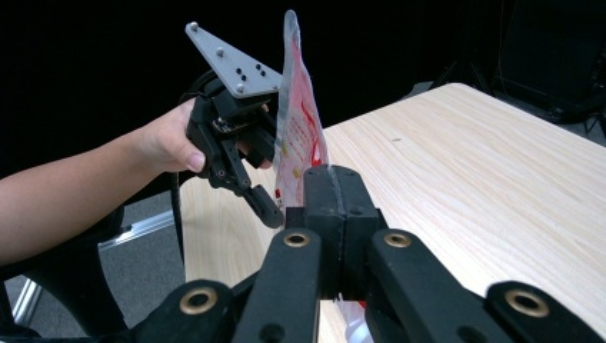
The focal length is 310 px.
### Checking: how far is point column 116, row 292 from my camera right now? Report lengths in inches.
Close to 45.4 inches.

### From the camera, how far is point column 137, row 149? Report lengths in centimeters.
Approximately 33.6 centimeters.

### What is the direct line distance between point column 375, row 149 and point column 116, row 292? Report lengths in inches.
45.0 inches or so.

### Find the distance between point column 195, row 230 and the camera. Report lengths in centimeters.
Point column 195, row 230 sits about 46.4 centimeters away.

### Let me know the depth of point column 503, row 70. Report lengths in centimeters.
I'd say 139.6 centimeters.

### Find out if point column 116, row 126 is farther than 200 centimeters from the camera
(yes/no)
no

